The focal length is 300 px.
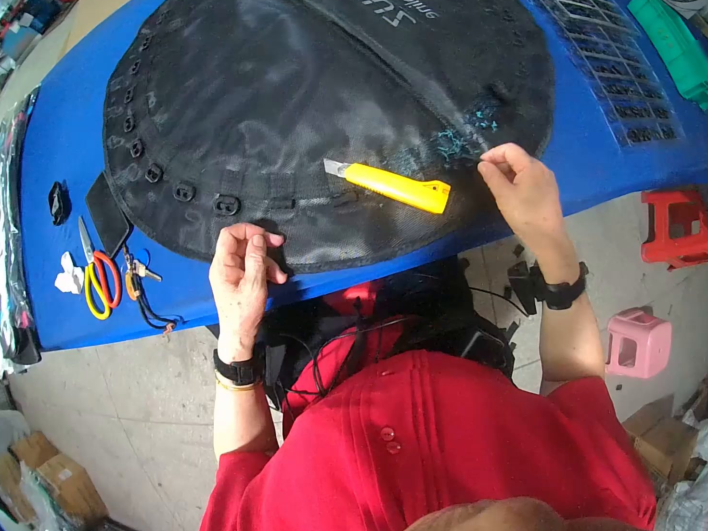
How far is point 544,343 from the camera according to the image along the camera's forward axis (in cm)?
32.9

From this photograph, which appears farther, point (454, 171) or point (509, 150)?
point (454, 171)

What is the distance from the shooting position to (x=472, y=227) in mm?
411

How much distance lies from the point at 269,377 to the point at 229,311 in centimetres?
12.2

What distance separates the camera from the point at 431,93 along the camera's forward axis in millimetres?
359

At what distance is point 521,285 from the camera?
1.045ft

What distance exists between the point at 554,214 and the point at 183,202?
0.472 m

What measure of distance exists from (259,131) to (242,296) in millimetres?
237

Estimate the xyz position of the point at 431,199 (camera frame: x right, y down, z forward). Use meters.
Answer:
(0.095, -0.081, 0.348)

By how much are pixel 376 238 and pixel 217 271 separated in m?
0.192

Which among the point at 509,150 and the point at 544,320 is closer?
the point at 509,150

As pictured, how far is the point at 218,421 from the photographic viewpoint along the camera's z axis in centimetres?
33.1

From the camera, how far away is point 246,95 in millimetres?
388

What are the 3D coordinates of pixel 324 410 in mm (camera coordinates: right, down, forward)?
(-28, 129, 241)

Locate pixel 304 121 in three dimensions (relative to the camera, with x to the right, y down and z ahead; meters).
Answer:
(-0.070, -0.200, 0.374)

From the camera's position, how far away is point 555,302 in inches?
11.17

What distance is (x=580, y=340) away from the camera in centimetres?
27.0

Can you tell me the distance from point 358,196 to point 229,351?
0.811 feet

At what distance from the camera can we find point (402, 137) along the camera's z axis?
36.4cm

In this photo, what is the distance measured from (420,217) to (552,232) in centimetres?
16.3
